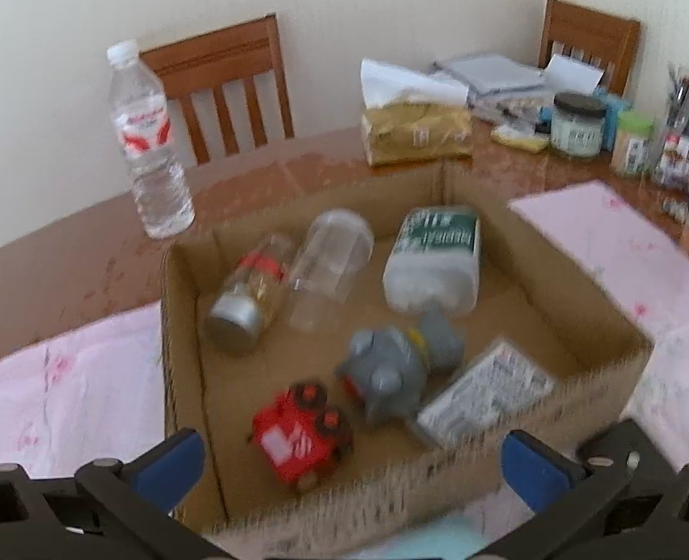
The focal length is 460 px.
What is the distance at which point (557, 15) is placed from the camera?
1.195 metres

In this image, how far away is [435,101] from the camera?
52.0cm

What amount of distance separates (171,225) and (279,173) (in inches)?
6.19

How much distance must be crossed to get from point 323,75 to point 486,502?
1.246 m

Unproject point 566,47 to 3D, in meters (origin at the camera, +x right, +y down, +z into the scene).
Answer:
(0.702, -0.769, 1.224)

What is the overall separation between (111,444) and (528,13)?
1.657m

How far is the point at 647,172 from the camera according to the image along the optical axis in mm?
485

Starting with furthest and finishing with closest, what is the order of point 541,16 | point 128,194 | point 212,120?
point 541,16
point 212,120
point 128,194

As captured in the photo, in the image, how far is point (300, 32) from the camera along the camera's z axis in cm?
114.0

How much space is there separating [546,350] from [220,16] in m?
1.155

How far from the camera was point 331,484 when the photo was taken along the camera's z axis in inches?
9.26

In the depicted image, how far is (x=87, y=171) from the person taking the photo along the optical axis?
1128 mm

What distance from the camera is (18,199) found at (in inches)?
42.28

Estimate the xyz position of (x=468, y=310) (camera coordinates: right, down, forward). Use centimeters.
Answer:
(8.6, 2.0, 31.2)

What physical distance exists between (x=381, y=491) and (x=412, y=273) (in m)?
0.162

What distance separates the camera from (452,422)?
24.3cm

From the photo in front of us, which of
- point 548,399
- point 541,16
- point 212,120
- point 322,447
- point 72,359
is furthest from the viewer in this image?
point 541,16

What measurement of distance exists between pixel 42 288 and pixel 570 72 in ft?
4.652

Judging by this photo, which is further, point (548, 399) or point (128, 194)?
point (128, 194)

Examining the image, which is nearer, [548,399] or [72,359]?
[548,399]

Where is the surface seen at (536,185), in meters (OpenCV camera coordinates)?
(0.219, -0.112, 0.489)

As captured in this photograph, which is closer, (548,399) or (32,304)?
(548,399)

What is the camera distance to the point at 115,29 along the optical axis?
0.949 m
